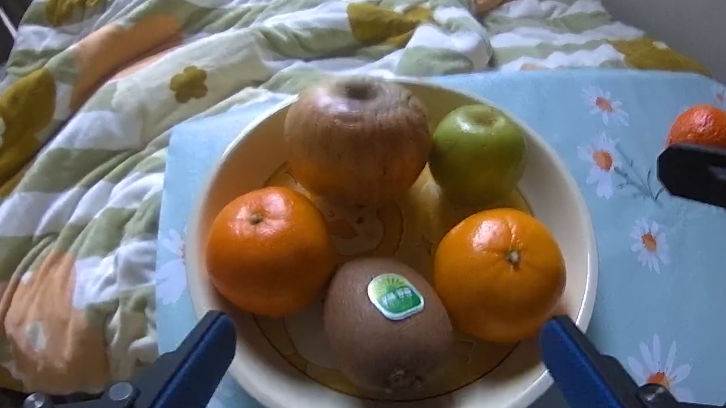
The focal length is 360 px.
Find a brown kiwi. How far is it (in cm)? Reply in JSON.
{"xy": [387, 356], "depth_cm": 12.1}
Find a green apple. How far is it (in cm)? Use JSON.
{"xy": [479, 147], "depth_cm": 16.7}
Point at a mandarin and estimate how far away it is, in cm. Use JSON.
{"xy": [269, 250], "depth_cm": 13.3}
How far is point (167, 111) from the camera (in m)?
0.478
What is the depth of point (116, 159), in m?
0.445
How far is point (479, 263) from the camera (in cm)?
13.3
